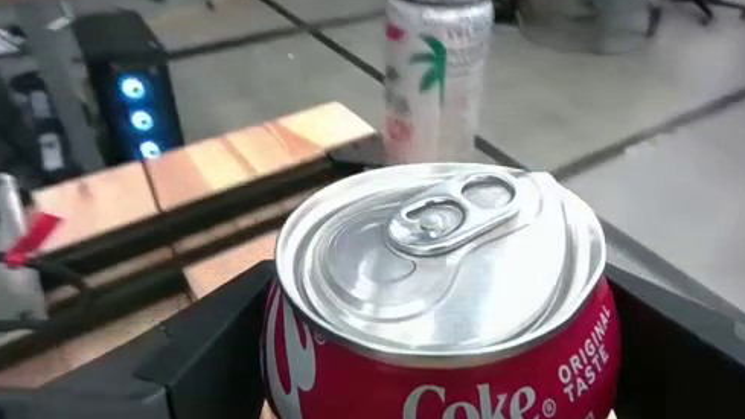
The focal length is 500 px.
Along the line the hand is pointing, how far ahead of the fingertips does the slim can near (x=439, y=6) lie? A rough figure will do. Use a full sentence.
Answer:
The gripper's remaining advance to be level with the slim can near (x=439, y=6) is 17 centimetres.
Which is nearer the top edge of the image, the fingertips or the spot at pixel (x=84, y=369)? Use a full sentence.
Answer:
The fingertips are nearer the top of the image than the spot at pixel (x=84, y=369).
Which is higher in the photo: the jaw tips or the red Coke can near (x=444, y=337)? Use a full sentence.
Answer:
The jaw tips are higher in the photo.
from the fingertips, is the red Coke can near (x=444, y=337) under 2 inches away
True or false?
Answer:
True.
